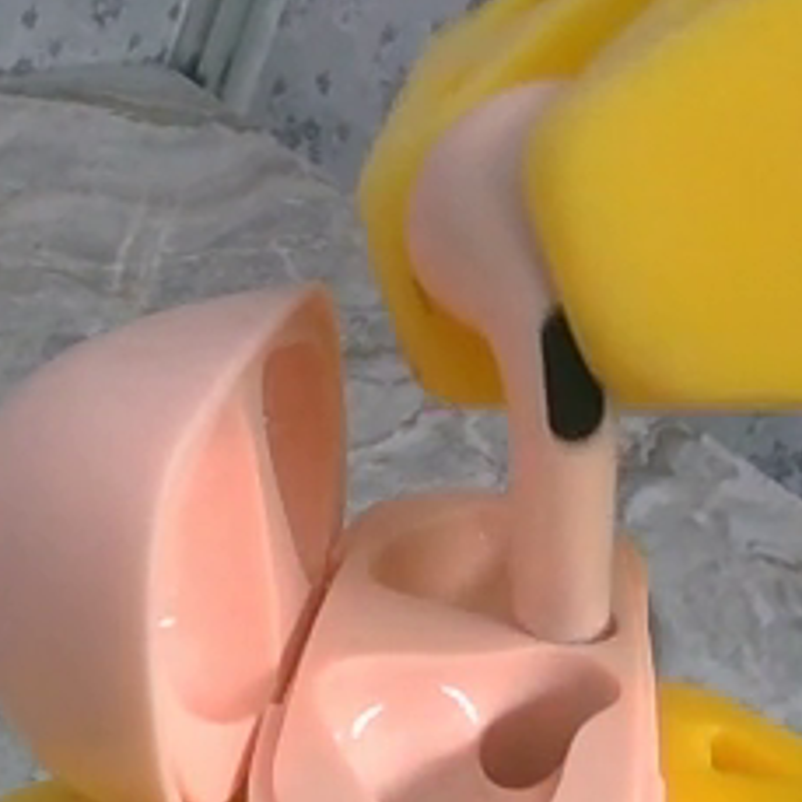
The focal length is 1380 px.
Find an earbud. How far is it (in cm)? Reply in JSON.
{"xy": [478, 260], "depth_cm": 7.4}
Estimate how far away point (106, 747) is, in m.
0.06
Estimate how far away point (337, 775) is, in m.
0.07
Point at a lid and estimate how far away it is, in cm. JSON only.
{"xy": [152, 502], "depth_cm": 6.1}
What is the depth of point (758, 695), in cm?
48.9
